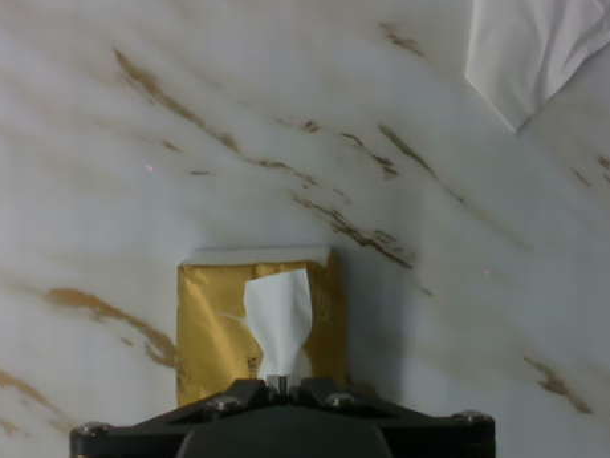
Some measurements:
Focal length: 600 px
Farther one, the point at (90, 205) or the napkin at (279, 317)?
point at (90, 205)

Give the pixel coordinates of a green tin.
Not in view.

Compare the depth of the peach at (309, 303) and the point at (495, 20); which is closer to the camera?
Not in this picture.

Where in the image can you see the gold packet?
(214, 324)

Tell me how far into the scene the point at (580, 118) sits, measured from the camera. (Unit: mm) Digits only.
367

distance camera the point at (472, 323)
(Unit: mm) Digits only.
379

